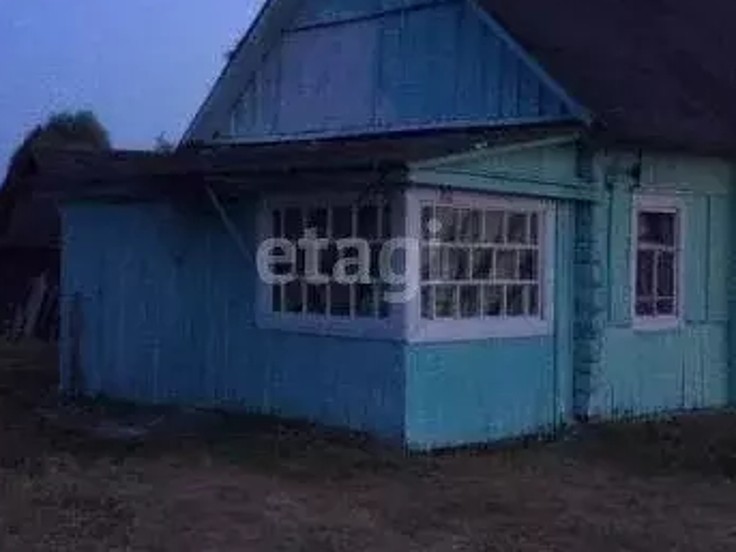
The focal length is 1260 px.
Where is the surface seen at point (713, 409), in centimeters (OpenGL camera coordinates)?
(382, -147, -1403)

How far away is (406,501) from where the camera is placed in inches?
360

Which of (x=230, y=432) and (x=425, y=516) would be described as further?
(x=230, y=432)

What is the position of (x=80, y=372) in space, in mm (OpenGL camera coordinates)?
(-3278, -1099, -14338)

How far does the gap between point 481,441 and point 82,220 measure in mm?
5560

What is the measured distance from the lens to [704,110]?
13.7 metres

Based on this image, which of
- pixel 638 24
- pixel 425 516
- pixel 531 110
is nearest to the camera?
pixel 425 516

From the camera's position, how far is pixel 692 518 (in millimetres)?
8960

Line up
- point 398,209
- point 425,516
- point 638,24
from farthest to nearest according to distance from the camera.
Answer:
point 638,24 > point 398,209 > point 425,516

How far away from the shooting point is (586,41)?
44.7ft

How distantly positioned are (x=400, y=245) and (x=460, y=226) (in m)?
0.85

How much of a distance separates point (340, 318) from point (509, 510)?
287 centimetres

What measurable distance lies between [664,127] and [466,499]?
5.11m

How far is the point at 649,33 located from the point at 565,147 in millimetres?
3899

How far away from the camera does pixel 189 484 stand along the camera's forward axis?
30.9 feet

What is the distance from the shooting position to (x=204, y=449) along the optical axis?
10.9 m

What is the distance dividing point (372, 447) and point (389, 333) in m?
0.97

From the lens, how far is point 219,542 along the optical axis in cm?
771

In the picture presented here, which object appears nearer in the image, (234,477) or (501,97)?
(234,477)

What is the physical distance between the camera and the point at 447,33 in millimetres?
13450

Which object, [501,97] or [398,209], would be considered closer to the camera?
[398,209]

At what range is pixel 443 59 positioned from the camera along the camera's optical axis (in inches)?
532

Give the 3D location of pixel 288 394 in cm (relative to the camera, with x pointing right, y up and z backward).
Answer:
(-75, -111, -1183)
